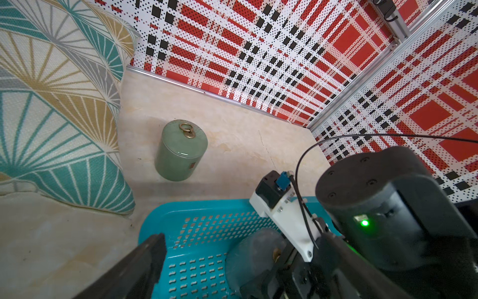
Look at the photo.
Question: In terms of width, is the green canister larger than 3.9 in? Write 1 for yes and 0 for no.
Answer: 0

Question: In the image, to move the green canister to the turquoise basket near (203, 227), is the direction down or up?
Answer: down

